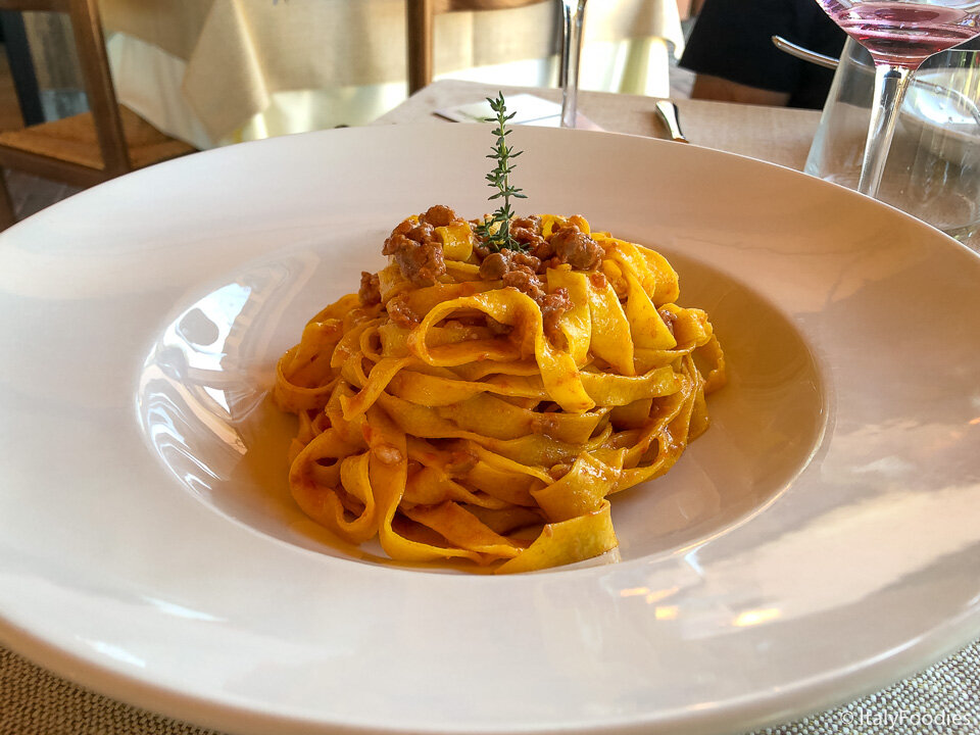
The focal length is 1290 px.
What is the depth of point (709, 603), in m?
0.387
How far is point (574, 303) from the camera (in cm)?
52.1
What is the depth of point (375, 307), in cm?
56.2
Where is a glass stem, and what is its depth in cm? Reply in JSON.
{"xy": [882, 124], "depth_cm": 57.7}
